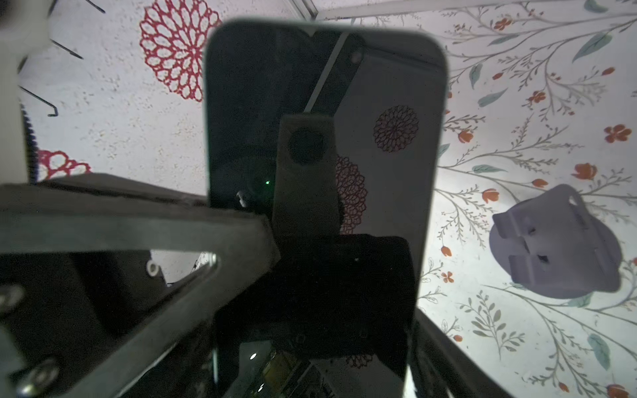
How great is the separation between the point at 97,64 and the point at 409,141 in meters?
0.506

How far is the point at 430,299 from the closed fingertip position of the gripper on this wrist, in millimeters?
213

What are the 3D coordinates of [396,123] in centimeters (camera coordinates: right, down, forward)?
(2.5, -2.0, 6.9)

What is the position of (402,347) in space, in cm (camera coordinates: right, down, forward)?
(3.2, 5.4, 8.3)

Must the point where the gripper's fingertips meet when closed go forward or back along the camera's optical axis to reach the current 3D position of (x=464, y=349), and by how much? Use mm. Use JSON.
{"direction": "forward", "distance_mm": 131}

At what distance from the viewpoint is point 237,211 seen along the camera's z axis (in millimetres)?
68

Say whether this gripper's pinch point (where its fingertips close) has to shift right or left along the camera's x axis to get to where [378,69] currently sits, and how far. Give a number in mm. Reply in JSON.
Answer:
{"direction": "right", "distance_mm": 19}

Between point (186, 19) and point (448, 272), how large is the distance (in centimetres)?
56.9

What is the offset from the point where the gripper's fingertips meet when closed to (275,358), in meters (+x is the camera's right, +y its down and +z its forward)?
(-0.014, 0.005, -0.014)

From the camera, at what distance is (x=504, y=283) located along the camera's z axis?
221 mm

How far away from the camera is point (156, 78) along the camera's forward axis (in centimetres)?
41.1

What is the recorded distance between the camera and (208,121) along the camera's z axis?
0.206 ft

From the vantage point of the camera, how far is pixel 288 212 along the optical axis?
69 millimetres

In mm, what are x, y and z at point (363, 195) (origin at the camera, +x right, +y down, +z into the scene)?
(15, 1, 71)

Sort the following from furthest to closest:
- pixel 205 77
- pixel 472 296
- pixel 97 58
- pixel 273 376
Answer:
pixel 97 58 → pixel 472 296 → pixel 273 376 → pixel 205 77

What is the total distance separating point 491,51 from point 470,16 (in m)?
0.068

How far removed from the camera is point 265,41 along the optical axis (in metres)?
0.060

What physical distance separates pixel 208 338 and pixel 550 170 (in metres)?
0.316

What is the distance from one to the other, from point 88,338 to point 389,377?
99 mm

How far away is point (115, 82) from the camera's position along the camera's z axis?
1.235ft

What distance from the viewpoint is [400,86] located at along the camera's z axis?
6.7 cm

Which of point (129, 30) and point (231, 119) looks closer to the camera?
point (231, 119)

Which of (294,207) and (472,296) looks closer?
(294,207)

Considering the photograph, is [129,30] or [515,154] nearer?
[515,154]

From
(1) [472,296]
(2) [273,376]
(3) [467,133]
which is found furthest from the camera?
(3) [467,133]

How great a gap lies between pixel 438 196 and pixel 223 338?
27.1 centimetres

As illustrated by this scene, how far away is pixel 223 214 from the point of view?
0.064 metres
